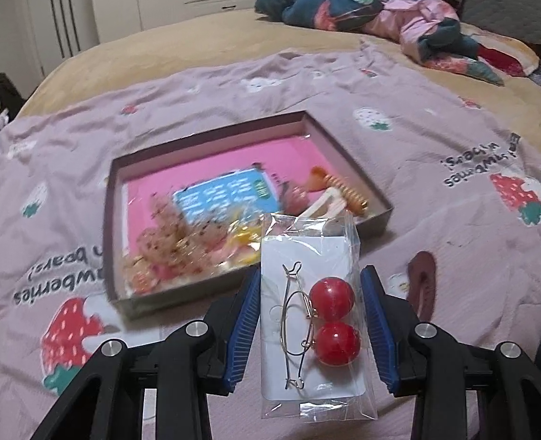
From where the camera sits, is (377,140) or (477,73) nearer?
(377,140)

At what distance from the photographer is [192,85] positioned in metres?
0.57

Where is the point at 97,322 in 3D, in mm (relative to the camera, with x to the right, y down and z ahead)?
(-181, 106, 251)

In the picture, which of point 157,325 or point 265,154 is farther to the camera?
point 265,154

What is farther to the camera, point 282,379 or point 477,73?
point 477,73

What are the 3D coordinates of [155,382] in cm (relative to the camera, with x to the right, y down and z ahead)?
(-3.3, 4.5, 6.8)

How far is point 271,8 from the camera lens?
3.698 ft

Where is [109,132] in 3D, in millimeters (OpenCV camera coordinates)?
(-305, -155, 467)

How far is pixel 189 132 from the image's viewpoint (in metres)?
0.45

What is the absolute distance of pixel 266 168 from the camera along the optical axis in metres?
0.39

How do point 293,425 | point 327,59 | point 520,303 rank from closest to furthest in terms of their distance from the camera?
point 293,425
point 520,303
point 327,59

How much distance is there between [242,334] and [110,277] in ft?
0.75

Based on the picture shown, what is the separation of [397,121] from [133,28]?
2.50 metres

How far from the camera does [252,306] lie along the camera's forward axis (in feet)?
0.33

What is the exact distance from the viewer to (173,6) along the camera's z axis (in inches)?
75.03

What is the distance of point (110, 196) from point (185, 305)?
0.566 ft

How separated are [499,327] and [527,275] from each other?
0.09m

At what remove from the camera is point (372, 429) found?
17.8cm

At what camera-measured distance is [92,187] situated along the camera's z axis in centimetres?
37.5

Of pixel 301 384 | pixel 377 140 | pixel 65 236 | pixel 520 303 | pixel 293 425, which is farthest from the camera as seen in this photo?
pixel 377 140

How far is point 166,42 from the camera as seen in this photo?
0.98 metres

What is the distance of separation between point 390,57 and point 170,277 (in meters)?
0.77

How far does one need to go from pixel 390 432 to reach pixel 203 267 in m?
0.23
